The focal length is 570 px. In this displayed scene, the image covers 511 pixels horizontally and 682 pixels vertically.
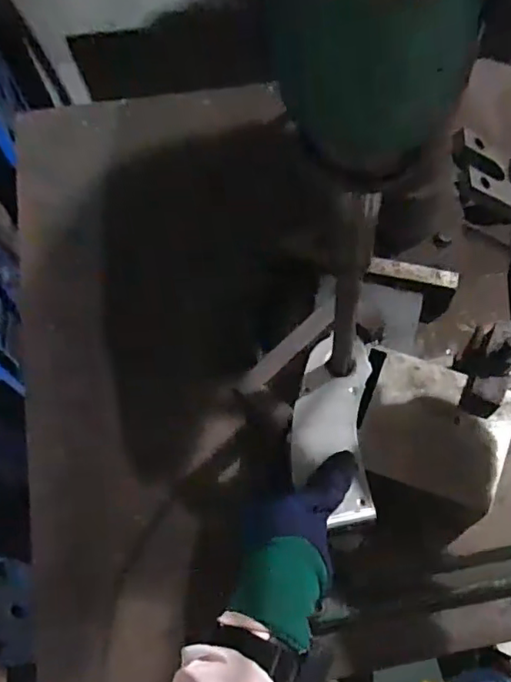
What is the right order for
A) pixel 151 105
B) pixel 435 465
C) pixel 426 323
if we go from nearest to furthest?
pixel 435 465 → pixel 426 323 → pixel 151 105

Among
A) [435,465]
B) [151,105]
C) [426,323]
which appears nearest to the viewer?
[435,465]

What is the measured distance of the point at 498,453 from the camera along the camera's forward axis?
0.464 meters

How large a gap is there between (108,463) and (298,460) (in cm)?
25.9

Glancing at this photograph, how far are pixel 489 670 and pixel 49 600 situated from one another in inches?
36.99

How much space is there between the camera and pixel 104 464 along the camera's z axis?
63.9cm

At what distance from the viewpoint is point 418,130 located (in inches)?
10.71

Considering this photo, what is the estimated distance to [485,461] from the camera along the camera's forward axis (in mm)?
462

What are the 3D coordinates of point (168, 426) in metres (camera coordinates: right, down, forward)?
(-0.094, 0.105, 0.657)

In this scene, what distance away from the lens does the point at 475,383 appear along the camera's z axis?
0.478m

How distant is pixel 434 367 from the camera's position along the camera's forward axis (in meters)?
0.507

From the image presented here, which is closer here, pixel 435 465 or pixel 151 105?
pixel 435 465

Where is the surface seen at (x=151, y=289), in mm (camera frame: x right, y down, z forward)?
(-115, -48, 728)

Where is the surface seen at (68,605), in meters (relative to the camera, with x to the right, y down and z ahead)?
(-0.187, 0.273, 0.569)

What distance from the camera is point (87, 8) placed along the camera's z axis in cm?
133.2

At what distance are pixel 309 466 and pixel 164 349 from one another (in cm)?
29.0

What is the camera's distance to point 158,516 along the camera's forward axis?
60.5 centimetres

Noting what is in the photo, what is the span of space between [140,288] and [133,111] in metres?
0.278

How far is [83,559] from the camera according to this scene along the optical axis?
59.0 cm

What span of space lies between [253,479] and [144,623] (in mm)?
182

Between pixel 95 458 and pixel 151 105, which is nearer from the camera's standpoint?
pixel 95 458

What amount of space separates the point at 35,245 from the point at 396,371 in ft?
1.602
